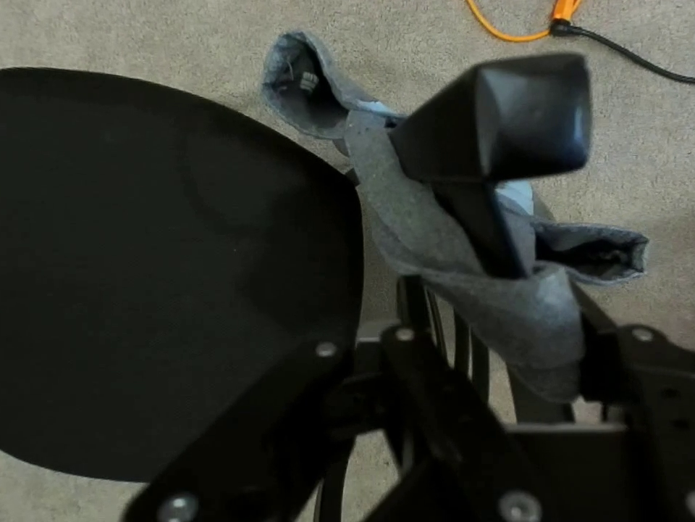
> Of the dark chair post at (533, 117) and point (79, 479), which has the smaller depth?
The dark chair post at (533, 117)
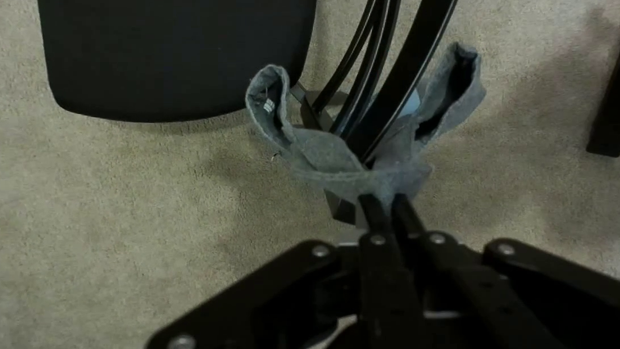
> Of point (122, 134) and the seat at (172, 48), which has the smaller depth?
The seat at (172, 48)
